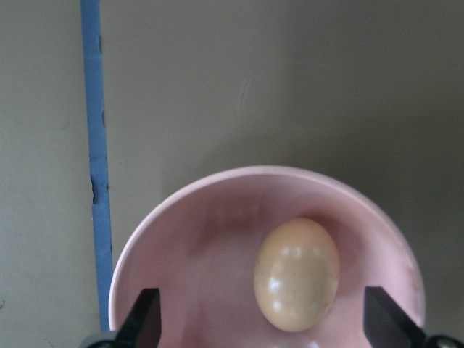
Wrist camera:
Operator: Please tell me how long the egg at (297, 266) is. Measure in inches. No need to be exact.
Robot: 2 in, roughly.
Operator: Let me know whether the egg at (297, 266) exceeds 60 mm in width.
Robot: No
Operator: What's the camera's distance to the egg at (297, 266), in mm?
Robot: Roughly 160 mm.
